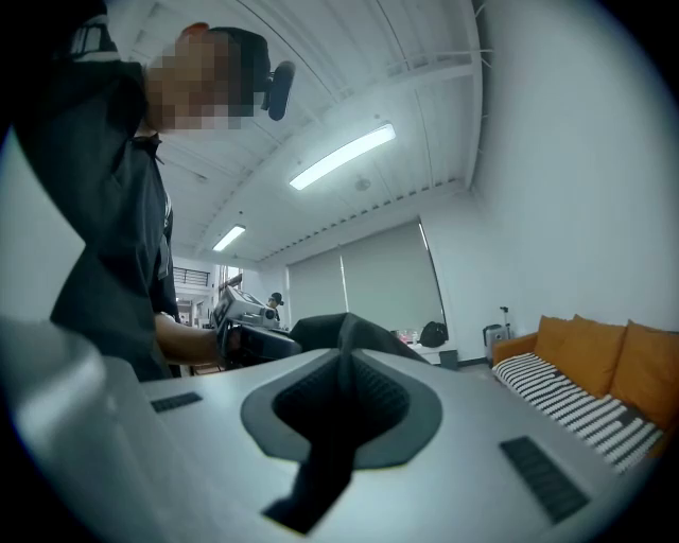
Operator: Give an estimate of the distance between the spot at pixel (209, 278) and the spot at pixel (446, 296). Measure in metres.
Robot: Approximately 9.079 m
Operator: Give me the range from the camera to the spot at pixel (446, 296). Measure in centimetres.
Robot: Approximately 208.2 cm
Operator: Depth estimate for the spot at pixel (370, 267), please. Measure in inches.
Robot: Approximately 117.1 in
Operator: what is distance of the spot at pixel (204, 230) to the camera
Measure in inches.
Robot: Approximately 101.8 in
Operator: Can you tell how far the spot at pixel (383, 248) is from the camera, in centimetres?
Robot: Approximately 289.8 cm
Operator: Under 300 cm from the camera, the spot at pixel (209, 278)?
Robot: No
